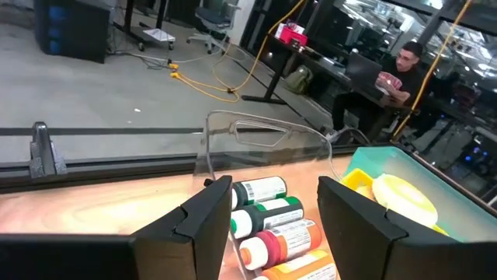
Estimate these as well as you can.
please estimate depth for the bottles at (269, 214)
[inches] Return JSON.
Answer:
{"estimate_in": 10.9}
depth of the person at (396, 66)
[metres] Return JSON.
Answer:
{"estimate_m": 2.620}
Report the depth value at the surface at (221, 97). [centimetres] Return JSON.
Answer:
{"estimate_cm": 290.8}
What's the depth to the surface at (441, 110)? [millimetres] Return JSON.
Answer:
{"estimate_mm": 3169}
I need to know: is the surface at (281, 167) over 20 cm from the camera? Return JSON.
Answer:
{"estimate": true}
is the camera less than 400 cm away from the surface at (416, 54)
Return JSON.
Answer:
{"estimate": true}
